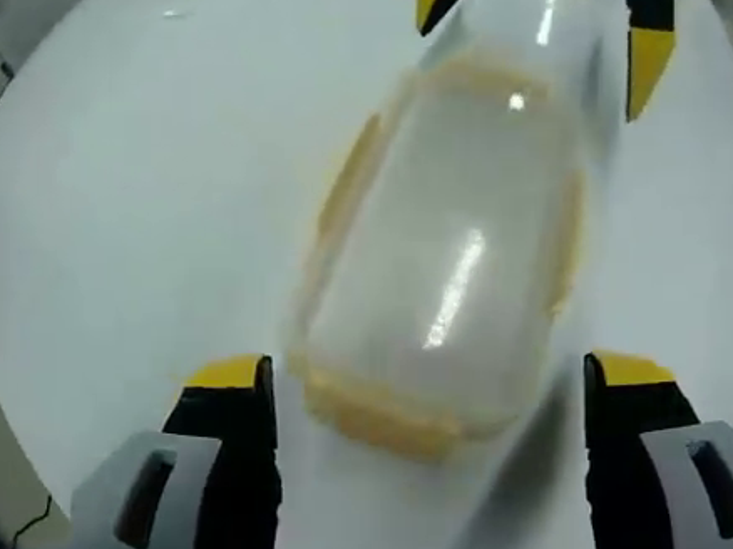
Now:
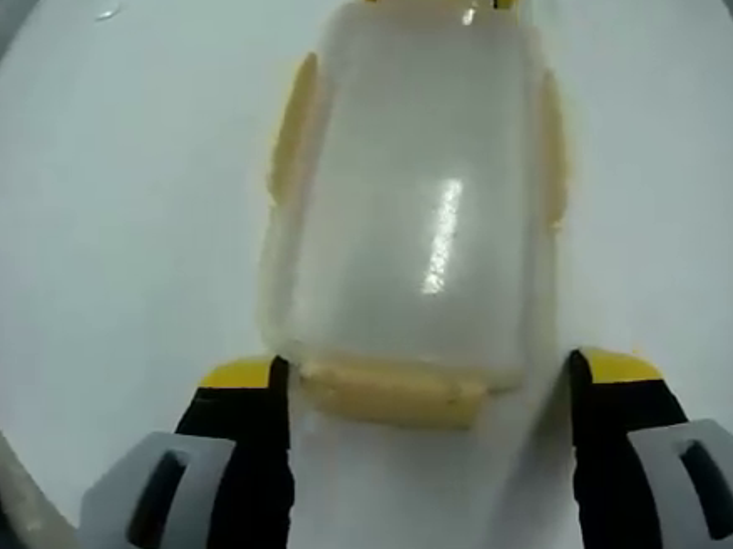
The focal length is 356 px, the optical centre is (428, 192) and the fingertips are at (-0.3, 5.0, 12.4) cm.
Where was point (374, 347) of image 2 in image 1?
[377, 375]
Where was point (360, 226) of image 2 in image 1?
[388, 270]
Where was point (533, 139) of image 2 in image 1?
[552, 222]
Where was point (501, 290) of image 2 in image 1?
[495, 348]
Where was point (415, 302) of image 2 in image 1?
[419, 344]
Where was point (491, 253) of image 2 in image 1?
[493, 314]
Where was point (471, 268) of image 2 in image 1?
[472, 325]
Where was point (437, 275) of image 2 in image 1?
[442, 327]
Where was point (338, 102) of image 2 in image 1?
[390, 158]
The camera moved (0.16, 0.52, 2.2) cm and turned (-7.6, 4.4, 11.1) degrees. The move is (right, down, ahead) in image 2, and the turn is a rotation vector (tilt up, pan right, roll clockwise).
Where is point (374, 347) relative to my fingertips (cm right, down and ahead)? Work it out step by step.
Same point in image 1: (377, 375)
Lens distortion: too large to triangulate
Estimated depth ≈ 12.3 cm
Right of the camera ≈ -2.0 cm
Down from the camera ≈ 5.8 cm
From the fingertips = (right, down, depth) − fingertips = (-2.0, 5.8, 12.3) − (-0.3, 5.0, 12.4) = (-1.7, 0.8, -0.1) cm
Between the fingers? yes
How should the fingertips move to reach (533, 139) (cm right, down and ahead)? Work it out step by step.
Same point in image 1: (552, 222)
Lens distortion: too large to triangulate
Estimated depth ≈ 15.3 cm
Right of the camera ≈ 4.7 cm
Down from the camera ≈ -2.4 cm
From the fingertips = (right, down, depth) − fingertips = (4.7, -2.4, 15.3) − (-0.3, 5.0, 12.4) = (5.0, -7.4, 2.9) cm
Between the fingers? no
